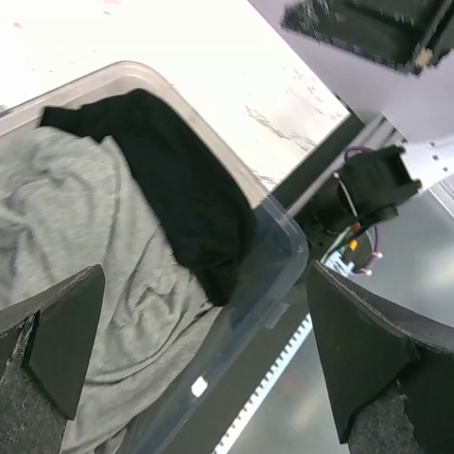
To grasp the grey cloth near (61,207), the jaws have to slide left.
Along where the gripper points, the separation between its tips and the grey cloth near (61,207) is 5.6 in.
